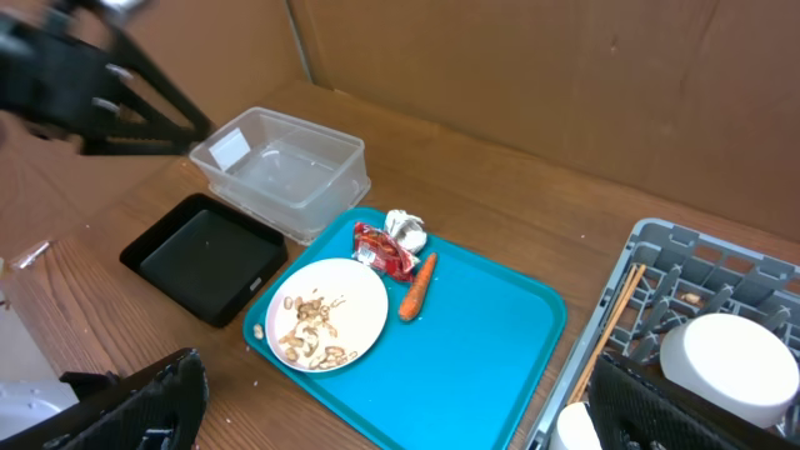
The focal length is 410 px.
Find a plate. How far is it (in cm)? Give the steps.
Pixel: (338, 281)
Opposite edges: (280, 360), (371, 270)
Apparent size = sqrt((371 - 280)**2 + (360 - 270)**2) = 128 px
Real size ~ 18.5 cm
Distance = focal length * real size / apparent size = 410 * 18.5 / 128 = 59.3 cm
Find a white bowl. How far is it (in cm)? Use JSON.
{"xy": [726, 358], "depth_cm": 41.4}
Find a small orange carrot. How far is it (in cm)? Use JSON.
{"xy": [415, 298], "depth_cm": 59.1}
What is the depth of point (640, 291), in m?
0.557
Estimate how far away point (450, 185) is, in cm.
77.5
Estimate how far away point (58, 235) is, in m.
0.836
